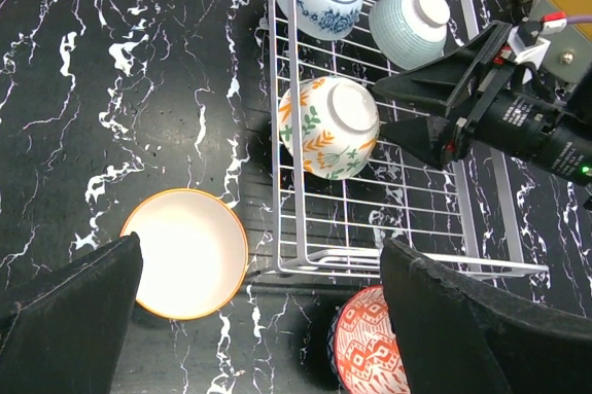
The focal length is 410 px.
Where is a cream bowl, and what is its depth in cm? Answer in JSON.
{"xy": [193, 239], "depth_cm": 37.7}
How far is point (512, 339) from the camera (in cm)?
6.9
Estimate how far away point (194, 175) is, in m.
0.420
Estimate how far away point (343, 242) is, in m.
0.469
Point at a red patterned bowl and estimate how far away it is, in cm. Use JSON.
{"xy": [367, 354], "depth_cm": 42.9}
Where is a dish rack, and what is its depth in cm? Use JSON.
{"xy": [406, 200], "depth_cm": 52.5}
